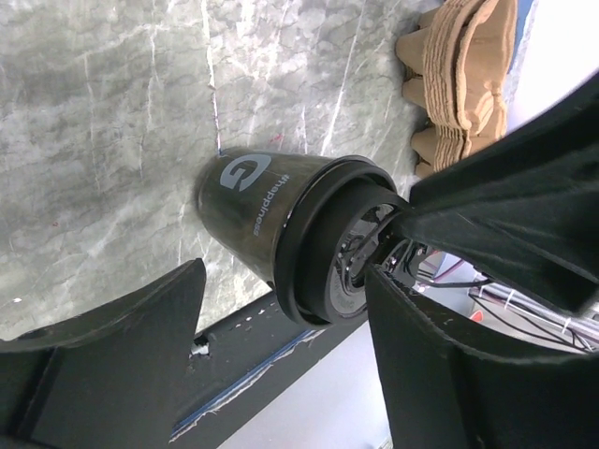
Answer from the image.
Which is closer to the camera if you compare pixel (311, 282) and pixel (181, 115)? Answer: pixel (311, 282)
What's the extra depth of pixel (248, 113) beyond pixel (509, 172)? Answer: 8.1 centimetres
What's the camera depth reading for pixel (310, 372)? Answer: 40.6 centimetres
